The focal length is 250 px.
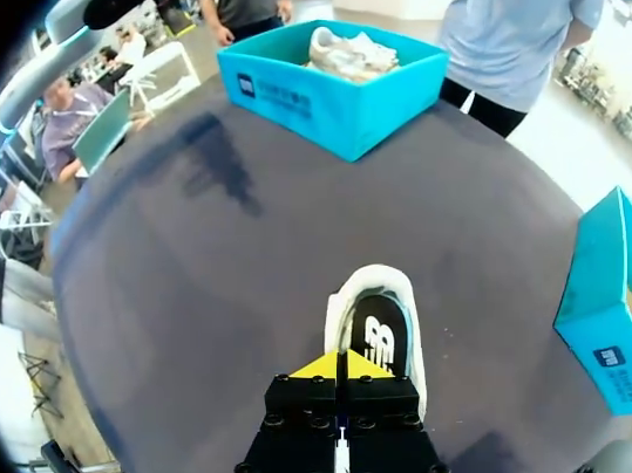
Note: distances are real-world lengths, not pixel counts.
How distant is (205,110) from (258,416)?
613mm

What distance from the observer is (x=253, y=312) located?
276 millimetres

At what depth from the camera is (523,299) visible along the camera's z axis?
246mm

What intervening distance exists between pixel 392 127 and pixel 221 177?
0.298 m

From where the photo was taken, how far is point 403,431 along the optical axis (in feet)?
0.178

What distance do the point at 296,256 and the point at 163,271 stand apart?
203 mm

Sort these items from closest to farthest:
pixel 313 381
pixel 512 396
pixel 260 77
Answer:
pixel 313 381
pixel 512 396
pixel 260 77

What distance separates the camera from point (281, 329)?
0.866 ft

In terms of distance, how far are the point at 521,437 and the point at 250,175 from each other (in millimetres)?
565

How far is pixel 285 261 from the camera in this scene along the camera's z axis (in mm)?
302

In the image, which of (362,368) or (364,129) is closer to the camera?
(362,368)

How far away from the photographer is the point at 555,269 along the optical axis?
0.257m

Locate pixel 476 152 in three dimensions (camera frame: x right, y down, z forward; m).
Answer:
(0.295, -0.168, 0.375)

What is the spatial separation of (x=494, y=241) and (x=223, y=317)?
38.3cm

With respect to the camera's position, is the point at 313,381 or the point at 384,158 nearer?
the point at 313,381

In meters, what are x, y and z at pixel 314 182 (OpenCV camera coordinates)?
(-0.003, -0.080, 0.357)

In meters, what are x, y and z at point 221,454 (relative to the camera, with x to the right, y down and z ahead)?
(-0.126, 0.255, 0.193)

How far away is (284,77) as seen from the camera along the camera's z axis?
318 mm

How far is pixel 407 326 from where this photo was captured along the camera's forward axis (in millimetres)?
166

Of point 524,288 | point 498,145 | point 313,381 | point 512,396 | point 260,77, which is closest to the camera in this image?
point 313,381

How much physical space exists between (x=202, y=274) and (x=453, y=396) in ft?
1.147

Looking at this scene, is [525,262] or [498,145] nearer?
[525,262]

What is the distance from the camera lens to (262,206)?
344 mm
